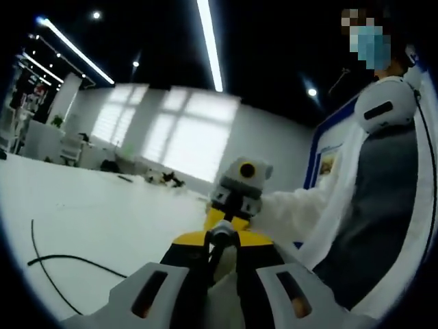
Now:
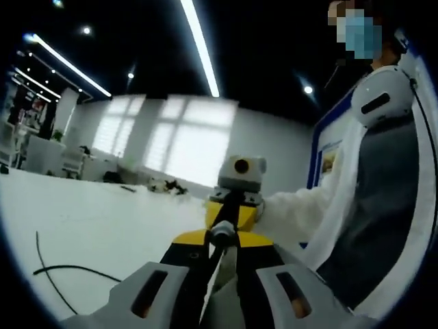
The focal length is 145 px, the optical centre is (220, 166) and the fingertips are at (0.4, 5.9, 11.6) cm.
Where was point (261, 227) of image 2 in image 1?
[258, 224]
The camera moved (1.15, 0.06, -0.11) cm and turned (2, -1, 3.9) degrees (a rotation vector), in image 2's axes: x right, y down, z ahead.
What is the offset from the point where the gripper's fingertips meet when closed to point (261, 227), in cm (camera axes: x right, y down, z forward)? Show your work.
Same point in image 1: (258, 224)
Lens distortion: small
Without the rotation = (258, 224) rotated by (-2, 1, -3.9) degrees = (265, 227)
Shift in x = 265 − 261 = 4 px, too small to triangulate
Depth by eye ≈ 32.6 cm
Right of the camera ≈ 9.9 cm
Down from the camera ≈ 15.2 cm
Offset = (right, down, depth) − fingertips = (9.9, 15.2, 32.6) − (0.4, 5.9, 11.6) = (9.5, 9.3, 21.0) cm
Is that point where the fingertips would close? no
